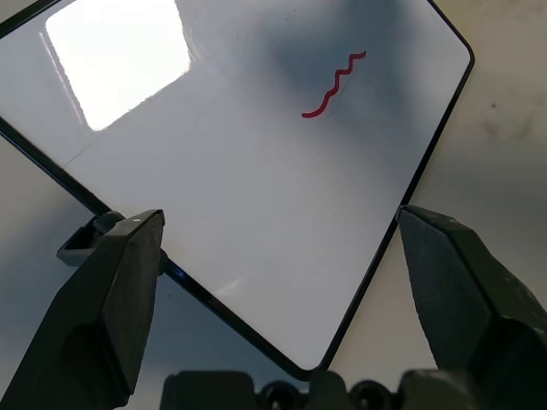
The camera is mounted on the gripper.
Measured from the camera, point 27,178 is 7.3 inches away.
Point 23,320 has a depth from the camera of 6.6 inches.
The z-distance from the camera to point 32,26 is 3.8 inches.
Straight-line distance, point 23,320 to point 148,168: 4.5 inches.
